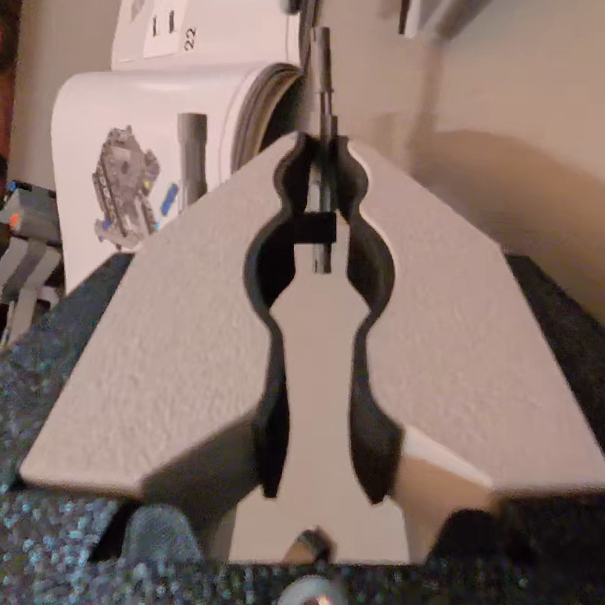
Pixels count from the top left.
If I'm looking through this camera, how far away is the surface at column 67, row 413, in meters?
0.075
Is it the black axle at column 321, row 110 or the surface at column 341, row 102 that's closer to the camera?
black axle at column 321, row 110
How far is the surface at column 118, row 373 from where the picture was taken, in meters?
0.079
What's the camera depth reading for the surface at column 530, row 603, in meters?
0.055
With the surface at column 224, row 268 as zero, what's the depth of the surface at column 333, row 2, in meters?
0.090
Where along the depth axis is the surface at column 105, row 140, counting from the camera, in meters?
0.231
